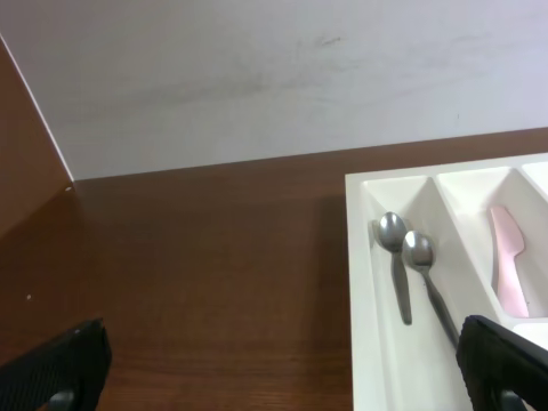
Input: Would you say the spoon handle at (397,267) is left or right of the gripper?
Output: Right, as far as I can tell.
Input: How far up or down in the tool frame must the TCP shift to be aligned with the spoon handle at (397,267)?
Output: The gripper should go 135 millimeters down.
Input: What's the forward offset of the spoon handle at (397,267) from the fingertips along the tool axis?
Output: Close to 221 millimeters.
